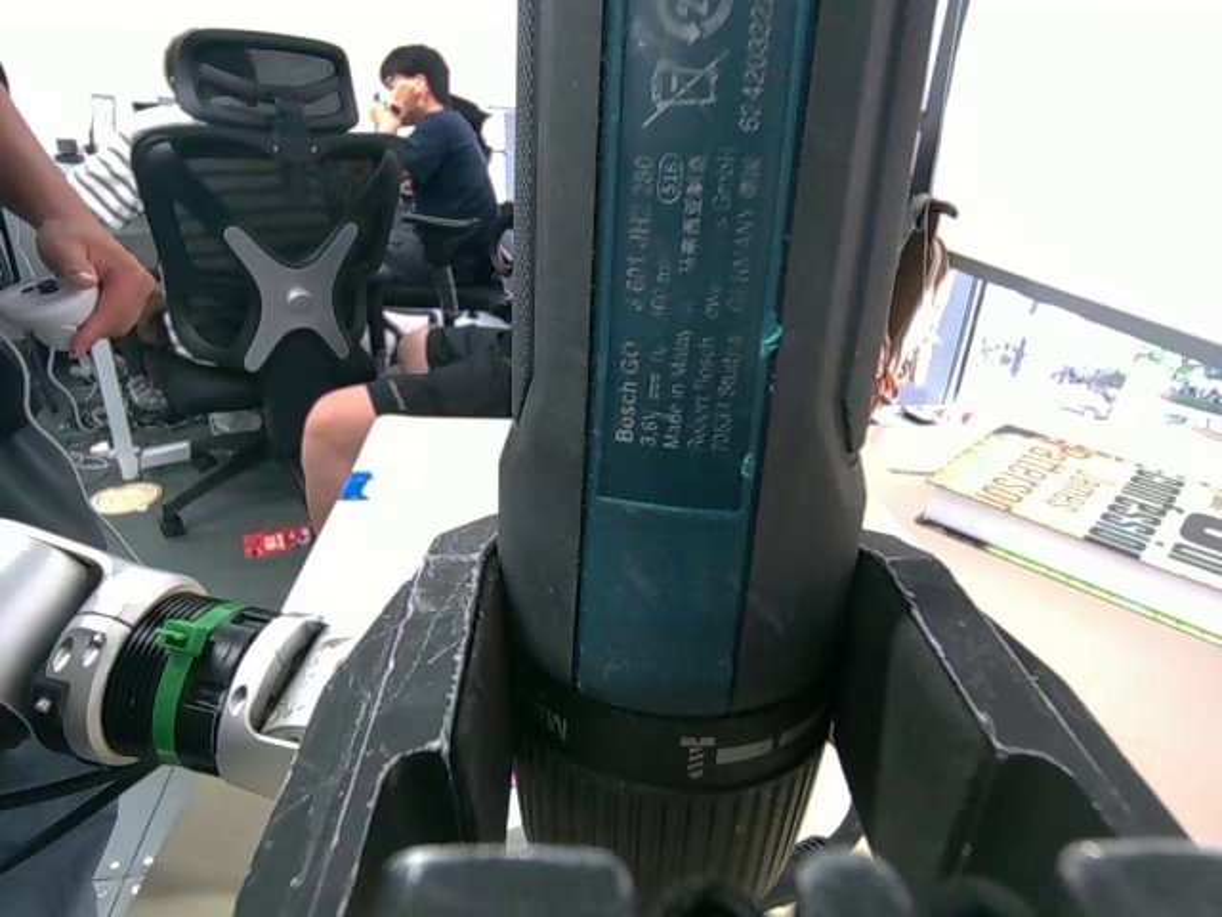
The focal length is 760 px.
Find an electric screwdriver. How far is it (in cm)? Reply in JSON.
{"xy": [715, 151], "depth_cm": 5.8}
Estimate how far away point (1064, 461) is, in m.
0.558
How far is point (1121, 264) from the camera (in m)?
0.962
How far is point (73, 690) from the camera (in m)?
0.231
